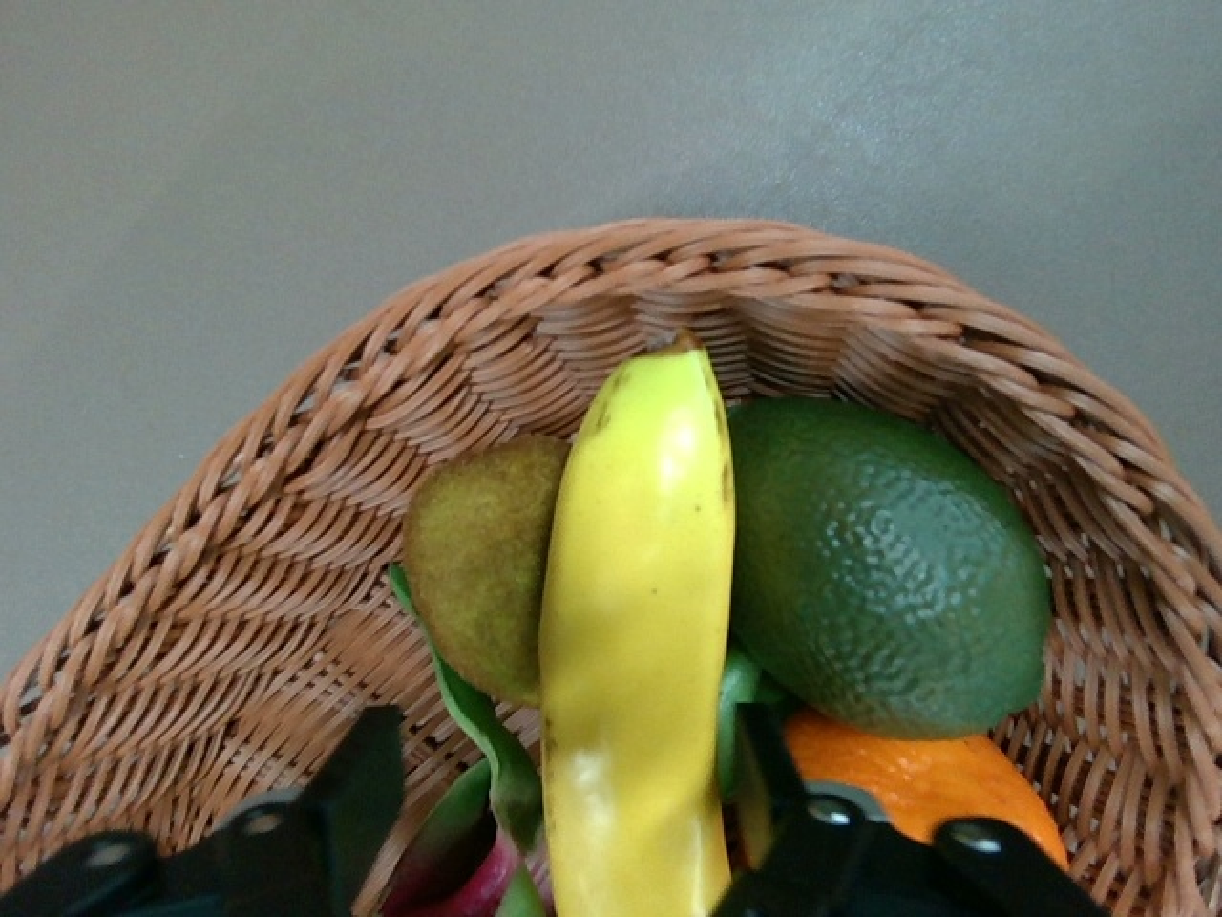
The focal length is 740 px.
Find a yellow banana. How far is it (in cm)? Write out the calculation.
Location: (634, 621)
Opposite edges: (541, 623), (726, 626)
Size in the image = √((726 − 541)² + (626 − 623)²) = 185 px
Actual size ≈ 3.6 cm
Distance from the camera = focal length × actual size ÷ size in the image = 740 × 3.6 ÷ 185 = 14.4 cm
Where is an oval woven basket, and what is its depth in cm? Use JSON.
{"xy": [214, 667], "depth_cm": 19.8}
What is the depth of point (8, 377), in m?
0.231
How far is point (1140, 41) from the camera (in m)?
0.195
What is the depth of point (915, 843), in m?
0.109
